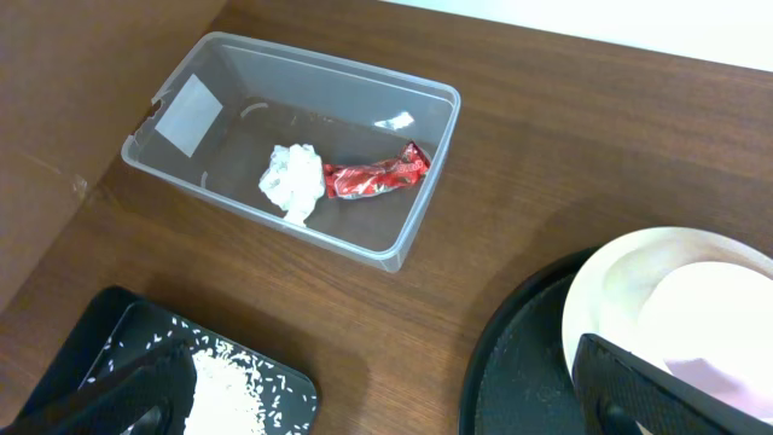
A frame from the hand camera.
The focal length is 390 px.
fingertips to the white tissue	36.0 cm.
